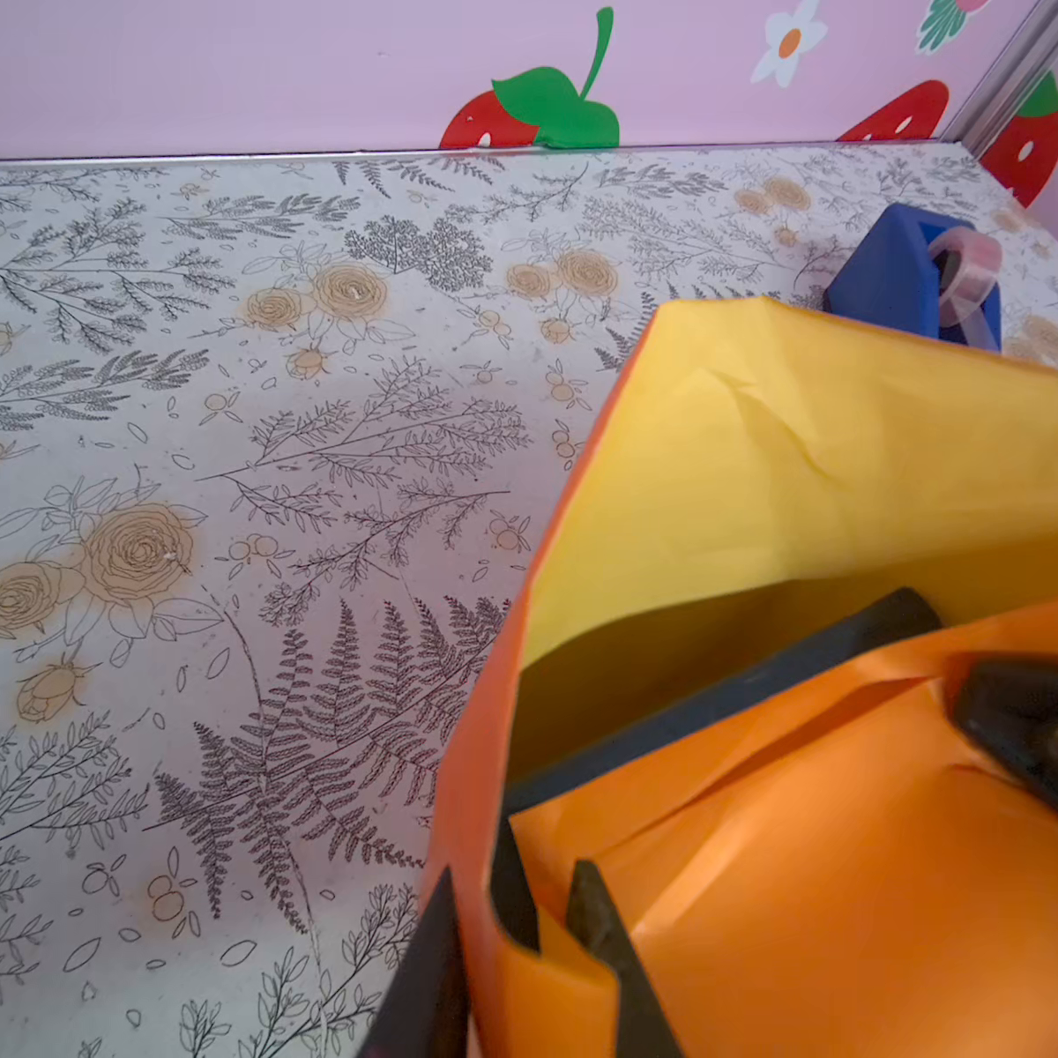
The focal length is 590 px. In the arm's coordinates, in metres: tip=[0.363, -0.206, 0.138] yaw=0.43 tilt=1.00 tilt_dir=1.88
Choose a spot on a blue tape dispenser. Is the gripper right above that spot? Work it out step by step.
Blue tape dispenser: pixel (901, 275)
Going straight down, the gripper lands at: (462, 901)
Gap right in the image ≈ 0.225 m
Gap up in the image ≈ 0.283 m
Image right, in the arm's axes = (cos(yaw), sin(yaw)) = (cos(0.43), sin(0.43)) = (0.909, 0.417)
Image up, in the arm's axes = (-sin(yaw), cos(yaw)) = (-0.417, 0.909)
Move = gap right × image right + gap up × image up = 0.225 × (0.909, 0.417) + 0.283 × (-0.417, 0.909) = (0.087, 0.351) m
Goal = tip + move = (0.363, -0.206) + (0.087, 0.351) = (0.450, 0.145) m
Distance to move = √(0.087² + 0.351²) = 0.362 m
Lined up (within 0.02 m)? 0.362 ≥ 0.02, so no
